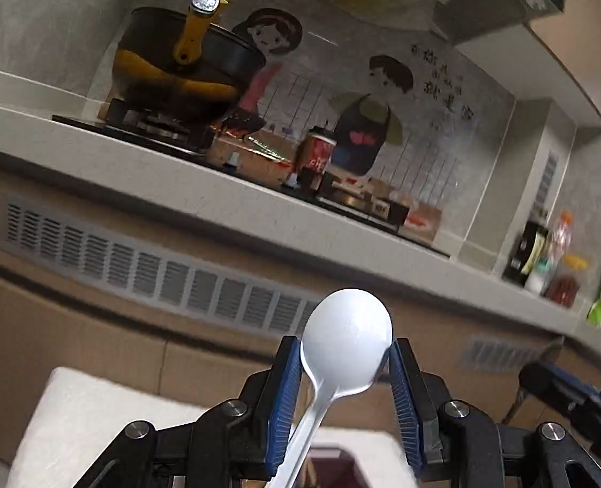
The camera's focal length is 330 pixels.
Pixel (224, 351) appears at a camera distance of 17 inches.
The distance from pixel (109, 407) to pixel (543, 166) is 52 inches.
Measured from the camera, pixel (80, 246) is 14 inches away.
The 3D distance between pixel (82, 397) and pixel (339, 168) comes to 34 inches.
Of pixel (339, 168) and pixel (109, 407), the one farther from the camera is pixel (339, 168).
